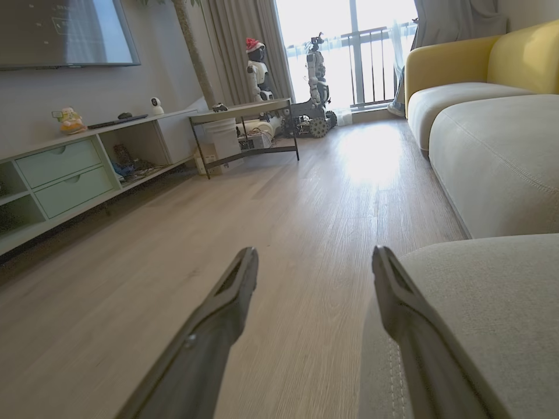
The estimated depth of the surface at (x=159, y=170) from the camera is 2.0 meters.
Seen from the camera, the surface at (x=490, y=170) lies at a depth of 0.6 meters.
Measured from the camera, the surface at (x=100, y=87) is 2.0 meters away.
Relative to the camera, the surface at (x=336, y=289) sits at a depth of 0.8 meters.
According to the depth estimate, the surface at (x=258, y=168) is 2.2 meters from the camera.
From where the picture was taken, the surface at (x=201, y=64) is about 2.6 meters away.
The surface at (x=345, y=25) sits 3.1 meters from the camera.
